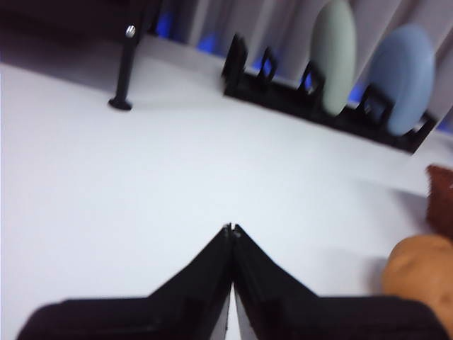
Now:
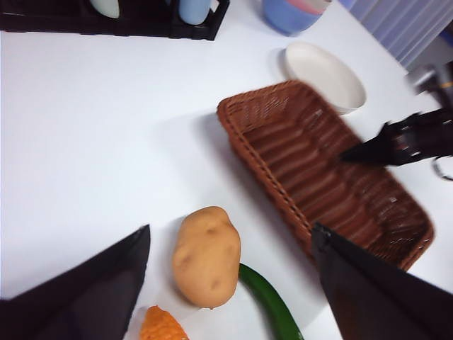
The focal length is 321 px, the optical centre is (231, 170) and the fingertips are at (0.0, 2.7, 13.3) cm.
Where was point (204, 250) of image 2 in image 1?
[431, 260]
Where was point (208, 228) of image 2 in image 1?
[435, 244]
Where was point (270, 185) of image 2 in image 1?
out of view
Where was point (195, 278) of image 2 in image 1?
[419, 284]
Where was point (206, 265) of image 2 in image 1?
[434, 273]
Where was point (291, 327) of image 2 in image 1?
out of view
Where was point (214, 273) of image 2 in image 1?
[445, 286]
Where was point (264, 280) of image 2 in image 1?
out of view
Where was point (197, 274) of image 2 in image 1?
[421, 279]
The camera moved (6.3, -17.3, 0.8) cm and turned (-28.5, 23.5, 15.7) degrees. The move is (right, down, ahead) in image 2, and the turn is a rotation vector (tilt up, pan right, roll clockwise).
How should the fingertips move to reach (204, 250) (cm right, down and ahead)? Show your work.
Match in image 1: (431, 260)
Lens distortion: small
With the camera's turn undone = (431, 260) rotated by (28.5, -23.5, -15.7) degrees = (274, 61)
Disparity in y = 61 - 250 = -189 px
Pixels from centre = 61 - 170 = -109 px
Depth = (focal length · move down - pixels from centre · move ahead) / disparity = (321 · (-17.3) - (-109) · 0.8) / (-189) = (-5553.3 - (-87.2)) / (-189) = -5466.1 / (-189) = 28.9 cm
Right of the camera = (x - centre x) · depth / focal length = (204 - 231) · 28.9 / 321 = -2.4 cm
Down from the camera = (y - centre y) · depth / focal length = (250 - 170) · 28.9 / 321 = 7.2 cm
From the fingertips = (right, down, depth) - fingertips = (-2.4, 7.2, 28.9) - (0.0, 2.7, 13.3) = (-2.4, 4.5, 15.6) cm
Is that point where the fingertips would close? no
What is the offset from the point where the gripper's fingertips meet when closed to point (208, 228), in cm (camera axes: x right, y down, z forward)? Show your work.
Match in image 1: (435, 244)
Lens distortion: small
With the camera's turn undone = (435, 244) rotated by (28.5, -23.5, -15.7) degrees = (275, 46)
Disparity in y = 46 - 228 = -182 px
Pixels from centre = 46 - 170 = -124 px
Depth = (focal length · move down - pixels from centre · move ahead) / disparity = (321 · (-17.3) - (-124) · 0.8) / (-182) = (-5553.3 - (-99.2)) / (-182) = -5454.1 / (-182) = 30.0 cm
Right of the camera = (x - centre x) · depth / focal length = (208 - 231) · 30.0 / 321 = -2.1 cm
Down from the camera = (y - centre y) · depth / focal length = (228 - 170) · 30.0 / 321 = 5.4 cm
From the fingertips = (right, down, depth) - fingertips = (-2.1, 5.4, 30.0) - (0.0, 2.7, 13.3) = (-2.1, 2.7, 16.7) cm
Is that point where the fingertips would close? no
